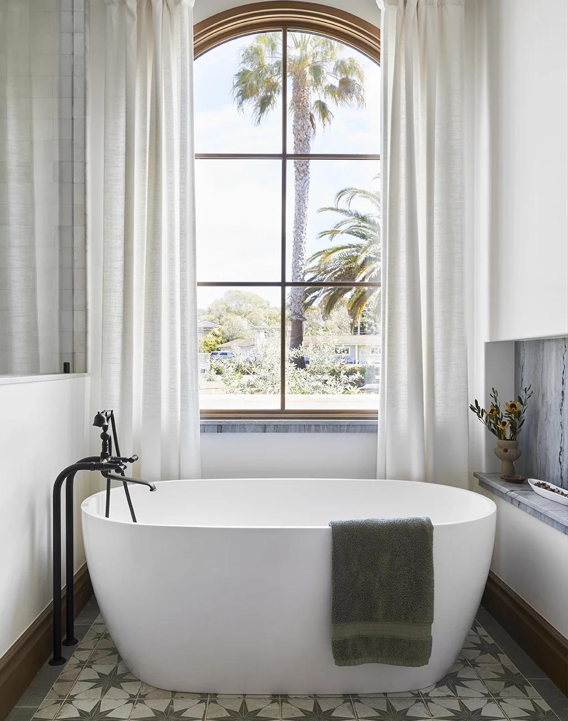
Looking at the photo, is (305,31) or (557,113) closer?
(557,113)

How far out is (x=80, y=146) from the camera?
2.75m

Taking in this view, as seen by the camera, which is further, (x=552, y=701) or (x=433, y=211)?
(x=433, y=211)

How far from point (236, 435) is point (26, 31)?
1.98m

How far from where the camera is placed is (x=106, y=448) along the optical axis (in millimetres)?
2295

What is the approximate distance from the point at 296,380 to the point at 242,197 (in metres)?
1.01

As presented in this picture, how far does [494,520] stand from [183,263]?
1728 mm

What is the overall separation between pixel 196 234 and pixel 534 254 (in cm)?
165

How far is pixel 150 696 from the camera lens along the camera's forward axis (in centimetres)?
197

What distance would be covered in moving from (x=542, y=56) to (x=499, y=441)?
1579mm

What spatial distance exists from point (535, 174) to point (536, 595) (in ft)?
5.41

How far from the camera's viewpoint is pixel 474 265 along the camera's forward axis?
285 centimetres

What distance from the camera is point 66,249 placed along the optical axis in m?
2.71

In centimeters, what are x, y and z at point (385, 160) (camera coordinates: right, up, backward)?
(49, 96, -275)

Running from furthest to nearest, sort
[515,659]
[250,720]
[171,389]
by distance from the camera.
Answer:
[171,389]
[515,659]
[250,720]

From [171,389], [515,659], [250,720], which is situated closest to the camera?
[250,720]

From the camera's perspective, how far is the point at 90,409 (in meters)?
2.80

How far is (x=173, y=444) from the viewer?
107 inches

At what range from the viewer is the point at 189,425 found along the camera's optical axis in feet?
8.91

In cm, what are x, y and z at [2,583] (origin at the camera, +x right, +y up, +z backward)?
(-93, -74, -190)

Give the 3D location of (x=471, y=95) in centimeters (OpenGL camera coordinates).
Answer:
(93, 132, -286)

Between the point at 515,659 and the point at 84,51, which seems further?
the point at 84,51

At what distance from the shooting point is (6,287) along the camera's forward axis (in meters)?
2.14
